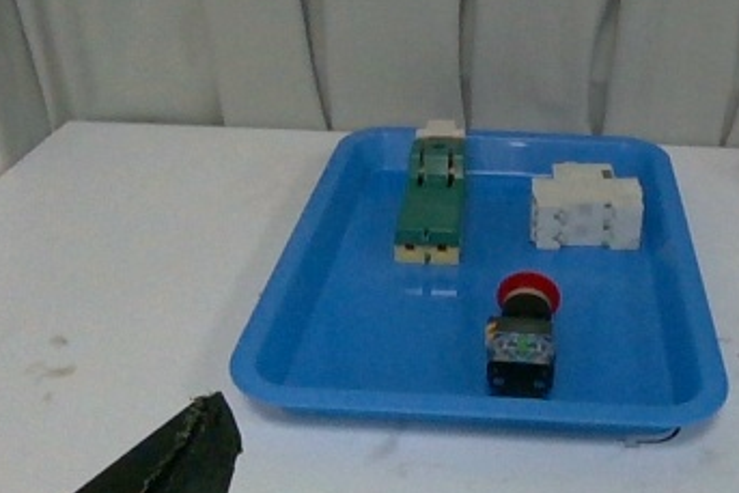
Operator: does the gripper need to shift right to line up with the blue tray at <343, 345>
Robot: No
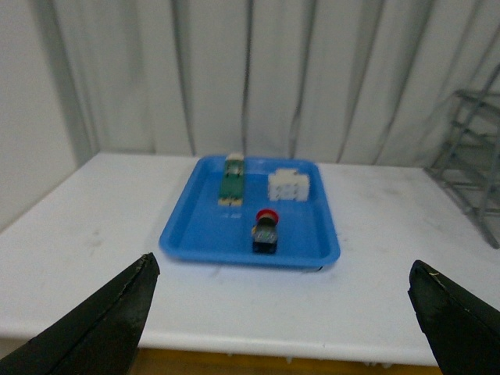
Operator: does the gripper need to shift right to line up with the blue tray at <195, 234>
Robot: No
